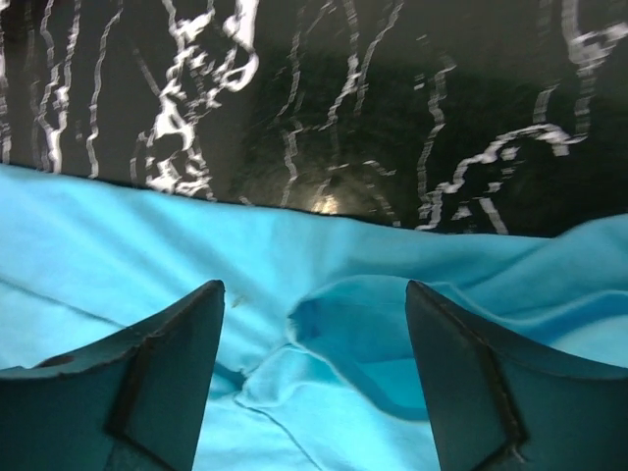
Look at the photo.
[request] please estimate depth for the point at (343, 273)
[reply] about 0.179 metres
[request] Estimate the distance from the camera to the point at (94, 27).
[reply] about 0.224 metres
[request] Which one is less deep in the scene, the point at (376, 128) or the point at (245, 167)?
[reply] the point at (376, 128)
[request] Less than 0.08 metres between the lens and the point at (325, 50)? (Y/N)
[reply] N
